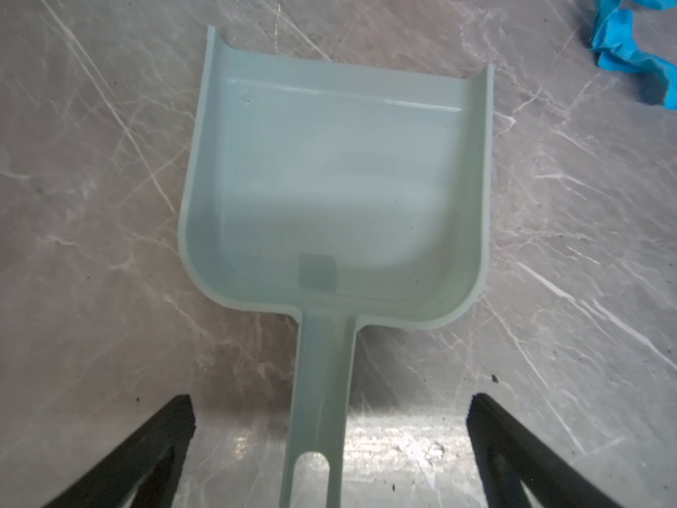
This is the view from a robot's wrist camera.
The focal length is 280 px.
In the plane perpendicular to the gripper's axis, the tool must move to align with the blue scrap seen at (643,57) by 14.9 cm to the right and 10.3 cm up.
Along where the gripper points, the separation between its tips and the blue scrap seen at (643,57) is 9.4 cm.
